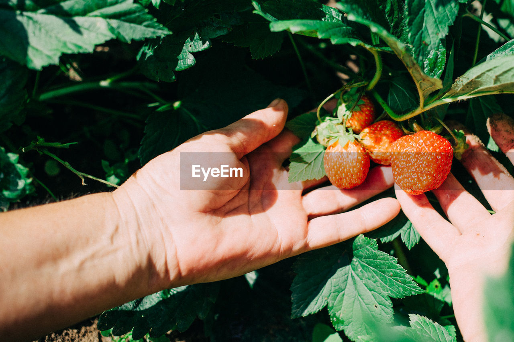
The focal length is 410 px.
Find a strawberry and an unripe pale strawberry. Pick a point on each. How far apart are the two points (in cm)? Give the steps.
Strawberry: at (421, 162), depth ≈ 24.3 cm
Unripe pale strawberry: at (346, 164), depth ≈ 25.7 cm
Gap in the image plane ≈ 4.1 cm
Depth gap = 25.7 - 24.3 = 1.4 cm
Distance = √(gap in the image plane² + depth gap²) = √(4.1² + 1.4²) = 4.3 cm
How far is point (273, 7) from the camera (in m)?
0.222
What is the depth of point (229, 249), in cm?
25.4
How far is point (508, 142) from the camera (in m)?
0.271
